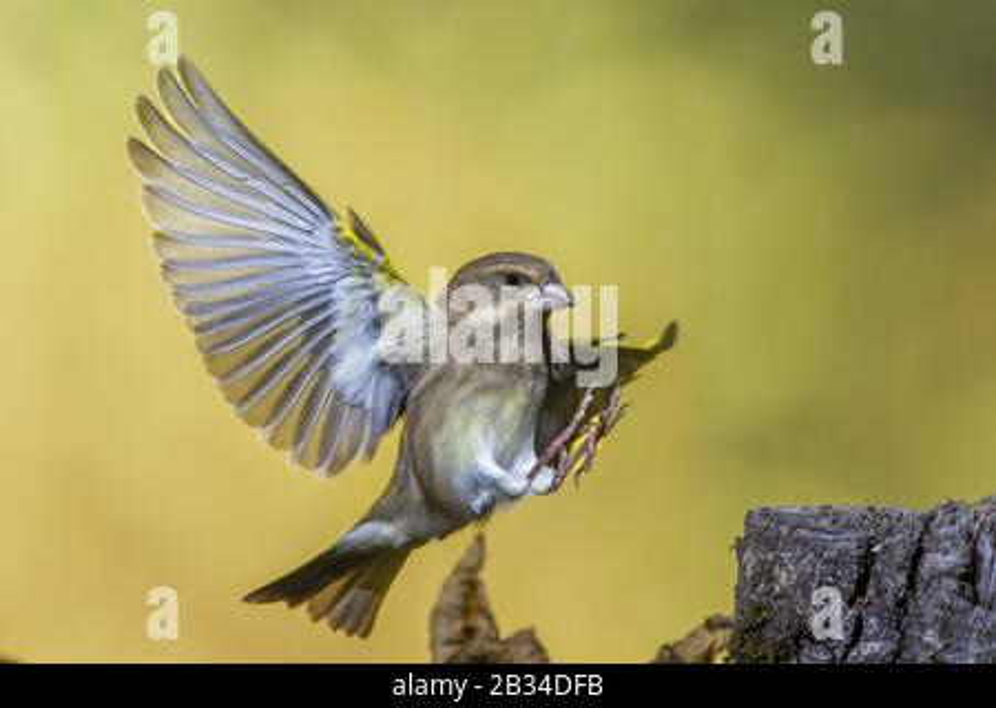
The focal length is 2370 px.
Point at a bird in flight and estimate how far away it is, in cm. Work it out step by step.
Location: (346, 337)
Opposite edges: (138, 116), (523, 496)
Span in the image = √((523 - 138)² + (496 - 116)²) = 541 px
Actual span ≈ 18.5 cm
Depth = focal length · actual span / span in the image = 2370 · 18.5 / 541 = 81.0 cm
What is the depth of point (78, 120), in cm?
107.5
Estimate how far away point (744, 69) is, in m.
1.088
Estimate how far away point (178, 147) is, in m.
0.800
